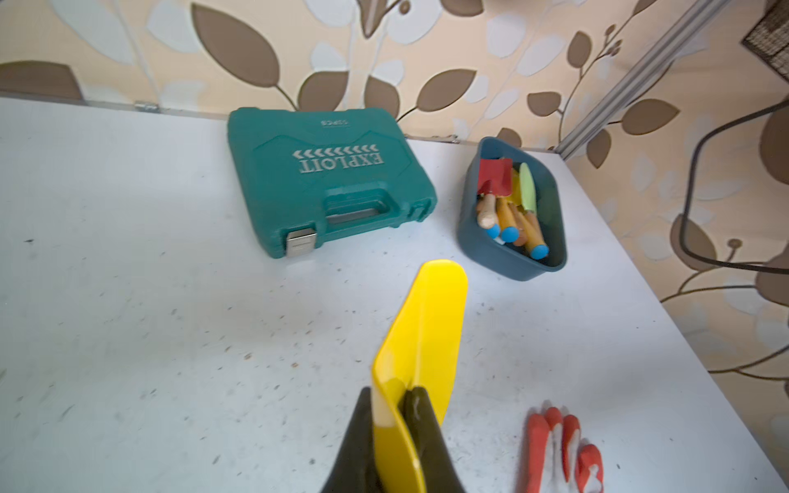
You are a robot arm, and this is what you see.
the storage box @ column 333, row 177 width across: 238 mm.
